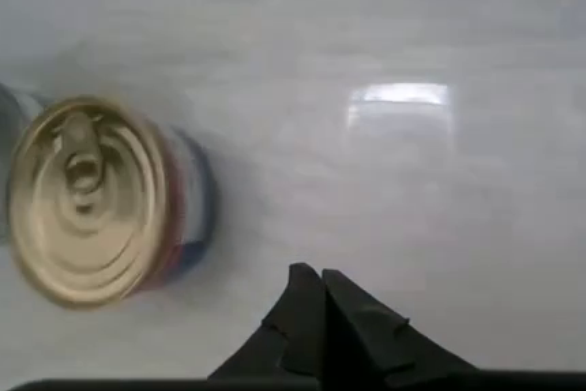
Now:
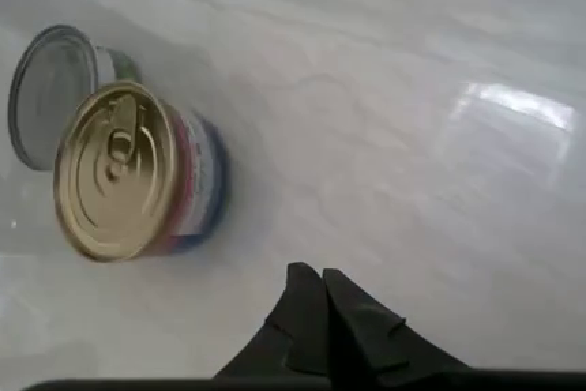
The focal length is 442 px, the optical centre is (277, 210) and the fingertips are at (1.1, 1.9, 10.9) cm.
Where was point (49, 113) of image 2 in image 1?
out of view
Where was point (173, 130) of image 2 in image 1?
[147, 126]
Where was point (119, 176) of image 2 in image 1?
[90, 204]
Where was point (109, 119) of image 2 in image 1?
[59, 147]
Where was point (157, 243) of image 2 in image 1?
[158, 264]
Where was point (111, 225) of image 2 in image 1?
[91, 266]
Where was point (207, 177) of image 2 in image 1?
[195, 176]
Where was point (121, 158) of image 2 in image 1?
[88, 184]
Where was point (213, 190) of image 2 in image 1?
[204, 188]
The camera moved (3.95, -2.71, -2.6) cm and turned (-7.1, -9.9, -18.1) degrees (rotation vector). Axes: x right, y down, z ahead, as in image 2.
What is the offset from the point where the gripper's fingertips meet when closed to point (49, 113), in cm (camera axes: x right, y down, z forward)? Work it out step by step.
Same point in image 1: out of view, so can't triangulate
Depth: about 26.4 cm
Right of the camera: about -13.8 cm
Down from the camera: about -5.8 cm
From the fingertips = (right, down, depth) - fingertips = (-13.8, -5.8, 26.4) - (1.1, 1.9, 10.9) = (-14.9, -7.7, 15.5) cm
Would closing now pinch that exact spot? no
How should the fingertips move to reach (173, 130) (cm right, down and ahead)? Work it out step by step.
Same point in image 1: (147, 126)
Lens distortion: small
With the camera's turn undone = (147, 126) rotated by (7.1, 9.9, 18.1) degrees = (263, 47)
Shift in x = 263 - 173 = 90 px
Pixels from centre = 263 - 277 = -14 px
Depth = (focal length * move right - pixels from centre * move ahead) / shift = (442 * 3.95 - (-14) * (-2.6)) / 90 = (1745.9 - 36.4) / 90 = 1709.5 / 90 = 19.0 cm
Right of the camera = (x - centre x) * depth / focal length = (173 - 277) * 19.0 / 442 = -4.5 cm
Down from the camera = (y - centre y) * depth / focal length = (130 - 210) * 19.0 / 442 = -3.4 cm
From the fingertips = (right, down, depth) - fingertips = (-4.5, -3.4, 19.0) - (1.1, 1.9, 10.9) = (-5.6, -5.3, 8.1) cm
Would closing now pinch that exact spot? no
